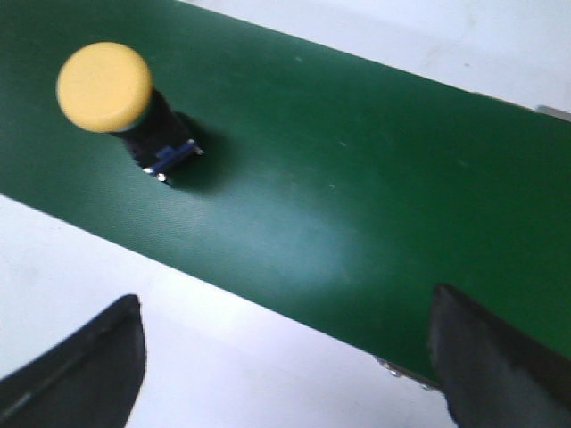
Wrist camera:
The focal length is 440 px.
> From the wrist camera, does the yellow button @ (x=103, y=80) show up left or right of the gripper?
Left
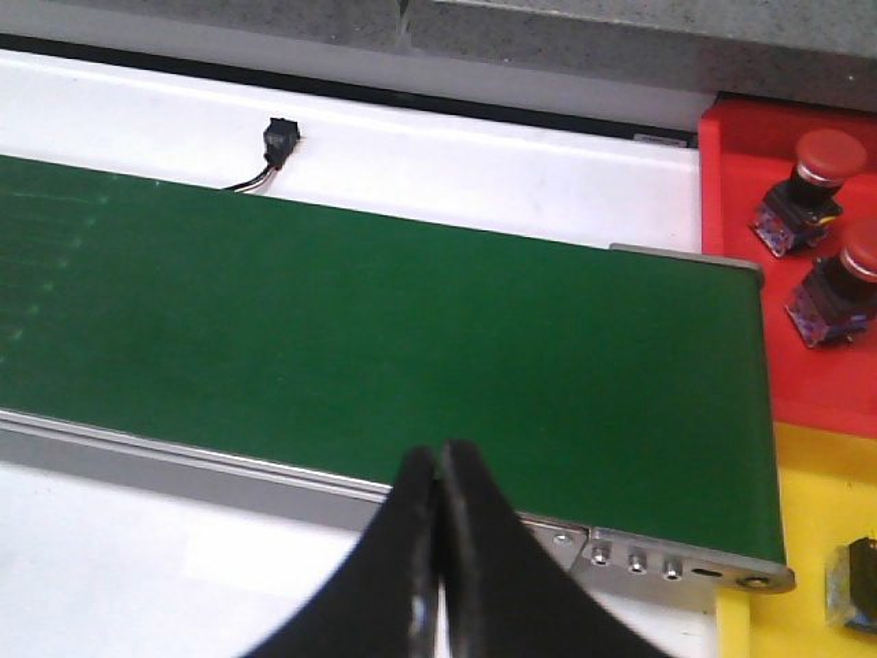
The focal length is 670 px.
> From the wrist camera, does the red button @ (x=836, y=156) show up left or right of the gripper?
Right
